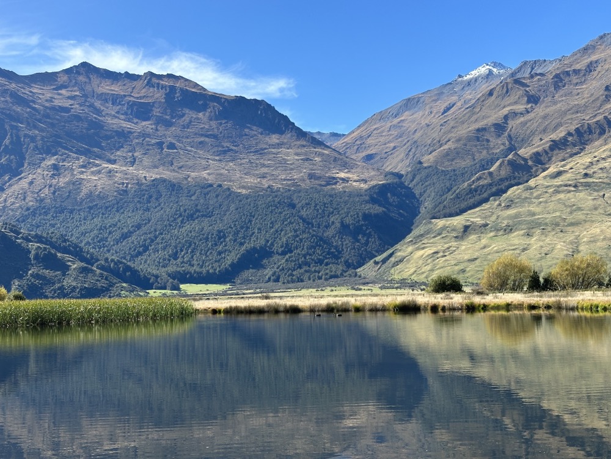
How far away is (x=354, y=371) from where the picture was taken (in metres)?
44.3

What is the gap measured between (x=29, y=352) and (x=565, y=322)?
54.3 metres

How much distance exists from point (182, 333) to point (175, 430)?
4774 centimetres

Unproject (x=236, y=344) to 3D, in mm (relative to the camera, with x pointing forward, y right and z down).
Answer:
(64062, -6426, 10673)

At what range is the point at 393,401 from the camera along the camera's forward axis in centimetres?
3450

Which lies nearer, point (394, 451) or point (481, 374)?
point (394, 451)

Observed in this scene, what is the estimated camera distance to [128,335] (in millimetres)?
73688

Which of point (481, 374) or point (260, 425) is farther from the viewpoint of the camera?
point (481, 374)

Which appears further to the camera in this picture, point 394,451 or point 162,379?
point 162,379

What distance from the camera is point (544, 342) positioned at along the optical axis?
5562 cm

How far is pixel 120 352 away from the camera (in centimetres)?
5734

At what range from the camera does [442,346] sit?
55125 millimetres

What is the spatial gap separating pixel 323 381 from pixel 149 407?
426 inches

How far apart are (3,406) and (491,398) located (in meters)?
25.1

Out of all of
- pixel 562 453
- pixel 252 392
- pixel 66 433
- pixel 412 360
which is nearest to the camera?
pixel 562 453

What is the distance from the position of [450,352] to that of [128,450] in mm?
30492

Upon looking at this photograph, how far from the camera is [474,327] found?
238ft

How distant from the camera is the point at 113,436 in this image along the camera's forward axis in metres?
29.1

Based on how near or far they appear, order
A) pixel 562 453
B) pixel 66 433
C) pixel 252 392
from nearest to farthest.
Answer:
1. pixel 562 453
2. pixel 66 433
3. pixel 252 392

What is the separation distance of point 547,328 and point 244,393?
40161 millimetres

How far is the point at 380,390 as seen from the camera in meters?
37.5

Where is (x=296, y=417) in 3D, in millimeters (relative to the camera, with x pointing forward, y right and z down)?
(31391, -430, 8531)

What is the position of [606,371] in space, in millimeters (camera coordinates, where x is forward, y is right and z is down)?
(40219, 17507, 8265)
